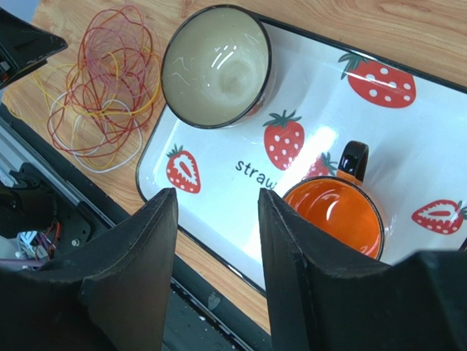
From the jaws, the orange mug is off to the right as seen in the photo.
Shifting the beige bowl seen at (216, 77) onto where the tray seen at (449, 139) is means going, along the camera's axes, 0.210 metres to the right, 0.078 metres down and 0.104 metres back.
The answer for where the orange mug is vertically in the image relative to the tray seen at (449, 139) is down.
